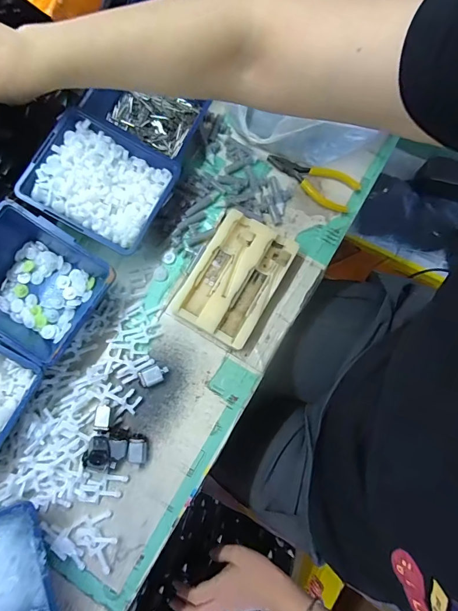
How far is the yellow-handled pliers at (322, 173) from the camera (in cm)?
41.7
